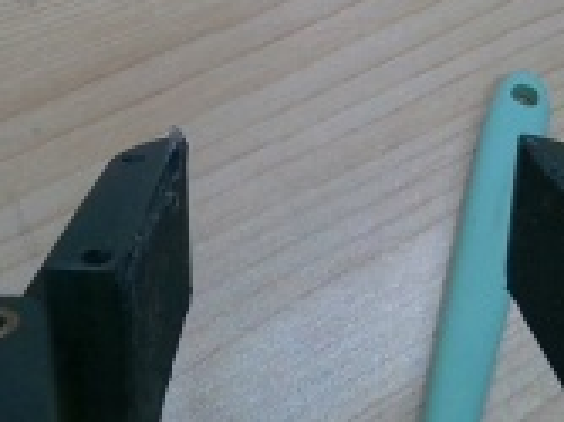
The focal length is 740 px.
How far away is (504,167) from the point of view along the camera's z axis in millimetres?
172

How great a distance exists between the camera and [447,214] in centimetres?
17.1

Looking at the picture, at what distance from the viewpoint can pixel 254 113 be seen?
0.596 ft

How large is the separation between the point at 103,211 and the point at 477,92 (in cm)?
12.8

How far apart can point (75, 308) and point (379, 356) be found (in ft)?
0.305

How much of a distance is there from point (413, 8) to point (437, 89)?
0.028 m

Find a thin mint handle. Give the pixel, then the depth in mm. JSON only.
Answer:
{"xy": [474, 305], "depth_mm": 159}

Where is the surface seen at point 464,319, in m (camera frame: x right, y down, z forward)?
(0.039, 0.023, 0.157)

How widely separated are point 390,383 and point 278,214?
0.044 metres

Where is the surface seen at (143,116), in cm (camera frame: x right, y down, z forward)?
(-3.4, -2.3, 18.0)

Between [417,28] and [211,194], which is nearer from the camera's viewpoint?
[211,194]

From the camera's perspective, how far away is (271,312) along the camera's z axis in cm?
15.9

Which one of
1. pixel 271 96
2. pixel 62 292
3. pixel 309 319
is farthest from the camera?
pixel 271 96

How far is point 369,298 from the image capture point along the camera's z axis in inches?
6.34

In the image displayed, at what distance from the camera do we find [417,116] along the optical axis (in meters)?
0.183

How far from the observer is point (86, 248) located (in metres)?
0.077

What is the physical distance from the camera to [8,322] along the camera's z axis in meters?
0.070

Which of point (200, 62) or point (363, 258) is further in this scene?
point (200, 62)
